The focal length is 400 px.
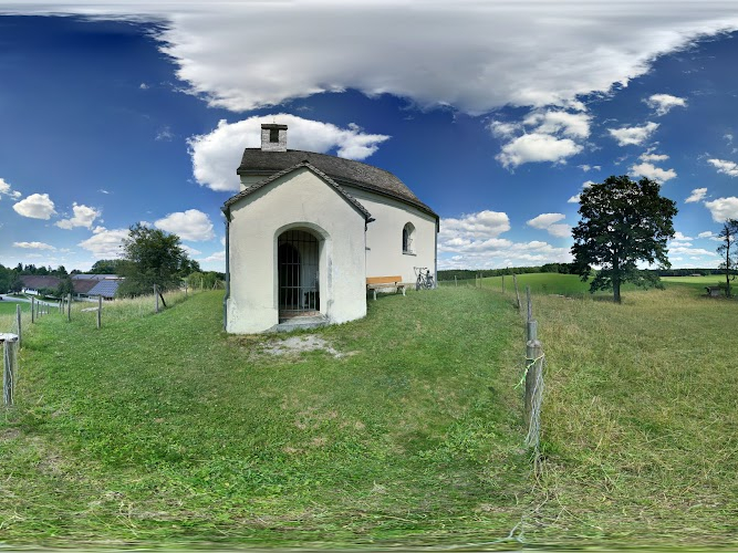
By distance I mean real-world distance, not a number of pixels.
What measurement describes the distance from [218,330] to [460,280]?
11.2 m

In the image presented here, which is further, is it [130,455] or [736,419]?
[736,419]

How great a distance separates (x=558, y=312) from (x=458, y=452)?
5.48 m

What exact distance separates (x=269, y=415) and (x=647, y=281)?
27.0 feet

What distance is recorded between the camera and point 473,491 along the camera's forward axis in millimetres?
2606

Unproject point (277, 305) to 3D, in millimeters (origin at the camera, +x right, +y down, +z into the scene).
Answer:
(-1688, 520, 7020)

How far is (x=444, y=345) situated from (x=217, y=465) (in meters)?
3.89

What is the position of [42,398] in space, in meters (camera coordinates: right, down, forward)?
(-3.34, 1.25, 3.62)

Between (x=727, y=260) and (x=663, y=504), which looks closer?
(x=663, y=504)

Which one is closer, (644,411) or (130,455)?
(130,455)

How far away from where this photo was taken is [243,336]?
21.6 feet

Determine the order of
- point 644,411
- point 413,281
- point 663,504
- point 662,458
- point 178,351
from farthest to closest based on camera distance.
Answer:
point 413,281
point 178,351
point 644,411
point 662,458
point 663,504

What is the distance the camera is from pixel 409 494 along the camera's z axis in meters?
2.45

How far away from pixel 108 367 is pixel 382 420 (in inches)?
140

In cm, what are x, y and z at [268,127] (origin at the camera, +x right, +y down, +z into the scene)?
(-301, -434, 1143)

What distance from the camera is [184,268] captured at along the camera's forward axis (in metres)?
11.8

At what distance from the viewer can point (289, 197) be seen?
283 inches

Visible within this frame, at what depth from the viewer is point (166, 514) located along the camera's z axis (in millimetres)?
1946

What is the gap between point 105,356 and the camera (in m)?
5.20

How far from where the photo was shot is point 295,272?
28.1 feet

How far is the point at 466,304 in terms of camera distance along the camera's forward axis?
9.42m

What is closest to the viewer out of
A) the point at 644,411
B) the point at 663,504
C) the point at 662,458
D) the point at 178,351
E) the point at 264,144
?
the point at 663,504

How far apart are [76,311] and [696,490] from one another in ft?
35.5
